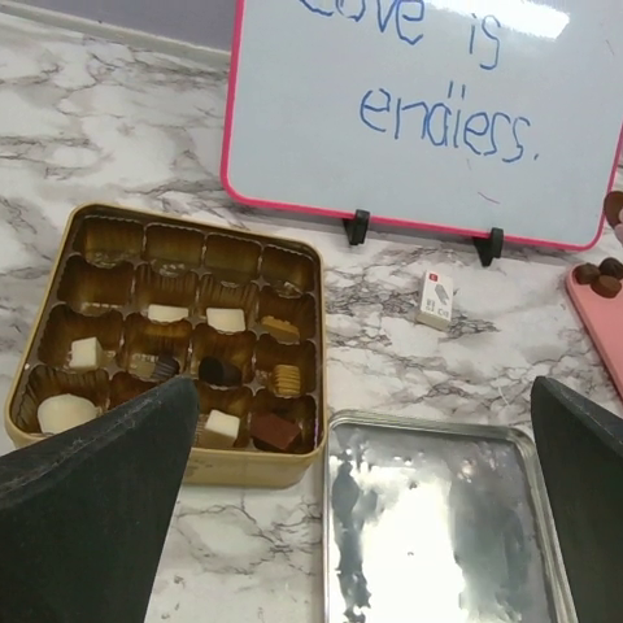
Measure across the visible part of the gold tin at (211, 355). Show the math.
True size ≈ 18.1 cm
Endpoints: (37, 321), (325, 378)
Size in the image = sqrt((325 - 37)^2 + (378 - 321)^2) = 294 px
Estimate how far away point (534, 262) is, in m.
0.640
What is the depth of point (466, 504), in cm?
43.4
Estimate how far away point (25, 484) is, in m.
0.079
